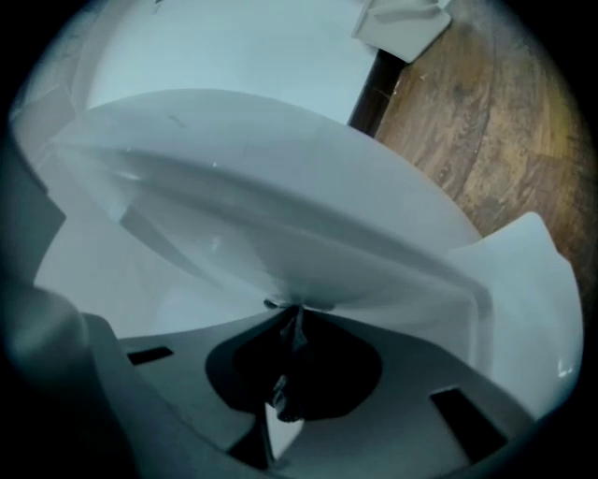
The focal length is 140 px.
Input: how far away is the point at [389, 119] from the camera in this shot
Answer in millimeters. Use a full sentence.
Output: The camera is separated from the point at [389, 119] by 287 millimeters.
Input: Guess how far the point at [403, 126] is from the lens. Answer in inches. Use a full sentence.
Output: The point at [403, 126] is at a depth of 9.0 inches.
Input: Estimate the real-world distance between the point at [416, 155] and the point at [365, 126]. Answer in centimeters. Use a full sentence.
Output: The Euclidean distance from the point at [416, 155] to the point at [365, 126] measures 25.5 centimeters.
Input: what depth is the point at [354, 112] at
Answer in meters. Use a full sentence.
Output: The z-distance from the camera to the point at [354, 112] is 0.329 meters.
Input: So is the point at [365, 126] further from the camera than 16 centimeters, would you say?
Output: Yep
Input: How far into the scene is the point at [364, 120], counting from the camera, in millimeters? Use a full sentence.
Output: Seen from the camera, the point at [364, 120] lies at a depth of 336 millimeters.
